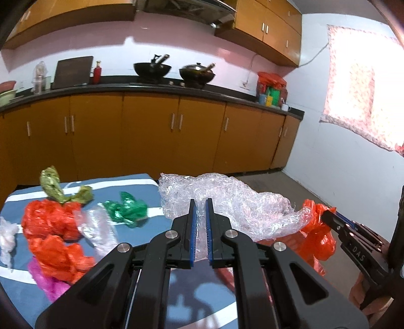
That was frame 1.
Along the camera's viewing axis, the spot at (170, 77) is 1.35 m out.
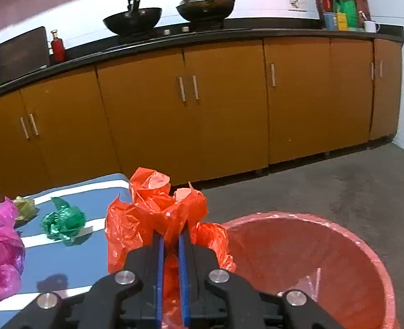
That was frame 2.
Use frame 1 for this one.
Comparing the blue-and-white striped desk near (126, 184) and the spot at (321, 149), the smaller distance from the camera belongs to the blue-and-white striped desk near (126, 184).
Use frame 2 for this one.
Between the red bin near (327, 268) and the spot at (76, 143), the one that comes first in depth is the red bin near (327, 268).
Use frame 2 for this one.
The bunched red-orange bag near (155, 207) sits 0.13 m from the camera.
